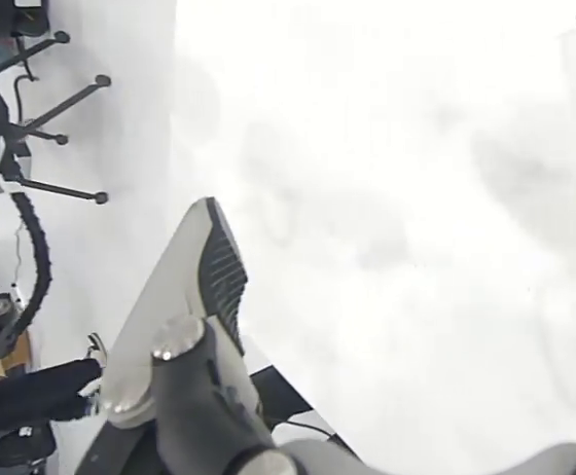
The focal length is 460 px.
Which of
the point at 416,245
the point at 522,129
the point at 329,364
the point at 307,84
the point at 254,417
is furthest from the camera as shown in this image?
the point at 329,364

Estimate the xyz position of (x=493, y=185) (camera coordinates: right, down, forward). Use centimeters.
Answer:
(10.8, -2.7, 22.5)

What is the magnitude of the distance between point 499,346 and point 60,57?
293.9 centimetres

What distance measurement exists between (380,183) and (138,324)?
20.9 cm

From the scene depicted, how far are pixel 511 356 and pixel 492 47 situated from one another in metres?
0.17

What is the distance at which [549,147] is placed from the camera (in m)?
0.19

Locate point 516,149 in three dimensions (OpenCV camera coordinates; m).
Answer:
(0.114, -0.043, 0.208)

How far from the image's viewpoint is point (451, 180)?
0.805 feet

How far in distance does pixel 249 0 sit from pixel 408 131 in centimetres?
17.0

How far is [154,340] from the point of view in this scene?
99mm

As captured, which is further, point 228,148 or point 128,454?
point 228,148

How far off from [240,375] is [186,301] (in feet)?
0.07

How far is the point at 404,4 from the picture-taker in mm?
237

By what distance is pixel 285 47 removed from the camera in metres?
0.33

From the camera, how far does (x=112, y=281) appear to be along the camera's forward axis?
2.93m

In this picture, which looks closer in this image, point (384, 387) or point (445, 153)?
point (445, 153)

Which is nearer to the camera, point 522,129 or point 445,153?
point 522,129

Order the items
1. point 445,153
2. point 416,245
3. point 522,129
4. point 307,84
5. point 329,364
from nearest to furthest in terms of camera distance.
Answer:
point 522,129 < point 445,153 < point 416,245 < point 307,84 < point 329,364

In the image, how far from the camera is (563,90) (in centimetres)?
18.0

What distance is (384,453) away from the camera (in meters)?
0.36

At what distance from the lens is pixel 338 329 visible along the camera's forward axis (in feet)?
1.21

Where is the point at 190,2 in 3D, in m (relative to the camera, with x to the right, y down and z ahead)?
(-0.077, -0.197, 0.403)

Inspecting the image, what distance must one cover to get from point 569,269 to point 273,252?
0.824 ft
